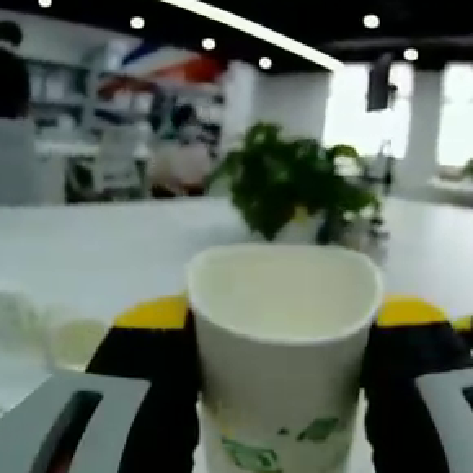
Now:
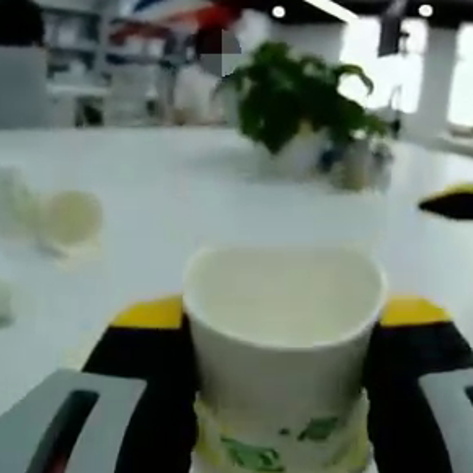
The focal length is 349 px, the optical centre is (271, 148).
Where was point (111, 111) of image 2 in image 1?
[101, 172]
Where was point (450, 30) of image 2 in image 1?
[436, 71]
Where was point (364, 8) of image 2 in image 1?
[350, 56]
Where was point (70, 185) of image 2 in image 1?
[70, 283]
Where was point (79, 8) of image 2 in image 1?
[67, 62]
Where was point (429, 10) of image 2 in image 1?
[414, 54]
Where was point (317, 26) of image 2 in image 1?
[303, 75]
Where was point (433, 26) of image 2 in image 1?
[418, 69]
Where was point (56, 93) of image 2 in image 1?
[45, 152]
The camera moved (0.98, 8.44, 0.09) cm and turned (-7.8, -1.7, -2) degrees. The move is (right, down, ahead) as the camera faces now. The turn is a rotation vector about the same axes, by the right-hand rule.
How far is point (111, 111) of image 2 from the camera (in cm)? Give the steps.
Same point in image 1: (101, 172)
Lens distortion: too large to triangulate
Estimated depth ≈ 262.7 cm
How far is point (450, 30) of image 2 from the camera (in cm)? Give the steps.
Same point in image 1: (436, 71)
Lens distortion: too large to triangulate
Estimated depth ≈ 493.3 cm
